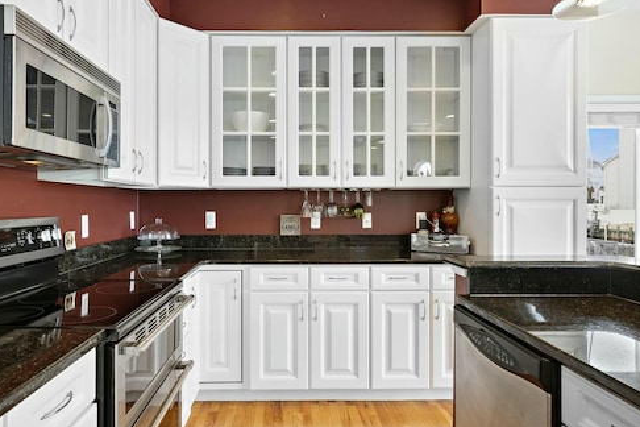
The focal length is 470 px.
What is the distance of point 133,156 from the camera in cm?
238

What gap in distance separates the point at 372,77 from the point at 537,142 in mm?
1129

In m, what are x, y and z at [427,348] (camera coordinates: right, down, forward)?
(0.65, 0.83, 2.95)

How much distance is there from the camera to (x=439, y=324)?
296 centimetres

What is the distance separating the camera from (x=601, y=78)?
3.79 m

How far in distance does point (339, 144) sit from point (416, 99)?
632mm

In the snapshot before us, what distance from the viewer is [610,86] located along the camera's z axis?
3.80 meters

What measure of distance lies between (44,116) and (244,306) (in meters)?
1.78

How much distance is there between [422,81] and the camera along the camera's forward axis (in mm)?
3280

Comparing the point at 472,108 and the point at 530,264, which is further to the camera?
the point at 472,108

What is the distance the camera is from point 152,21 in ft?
8.81

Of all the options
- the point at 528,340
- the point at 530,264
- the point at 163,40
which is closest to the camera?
the point at 528,340

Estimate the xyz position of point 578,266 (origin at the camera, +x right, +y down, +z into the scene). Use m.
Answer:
(0.94, 0.19, 1.79)

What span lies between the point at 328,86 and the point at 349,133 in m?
0.36

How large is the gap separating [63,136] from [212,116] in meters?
1.69

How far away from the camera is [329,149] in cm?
322

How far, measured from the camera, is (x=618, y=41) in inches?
149

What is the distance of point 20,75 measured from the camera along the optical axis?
123cm

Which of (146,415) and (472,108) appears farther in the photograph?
(472,108)

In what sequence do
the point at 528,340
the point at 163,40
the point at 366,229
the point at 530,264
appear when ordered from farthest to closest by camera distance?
the point at 366,229 → the point at 163,40 → the point at 530,264 → the point at 528,340

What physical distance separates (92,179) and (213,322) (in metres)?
1.19

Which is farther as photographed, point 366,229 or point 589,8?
point 366,229

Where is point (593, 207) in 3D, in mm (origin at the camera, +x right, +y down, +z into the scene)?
(2244, -51, 4053)
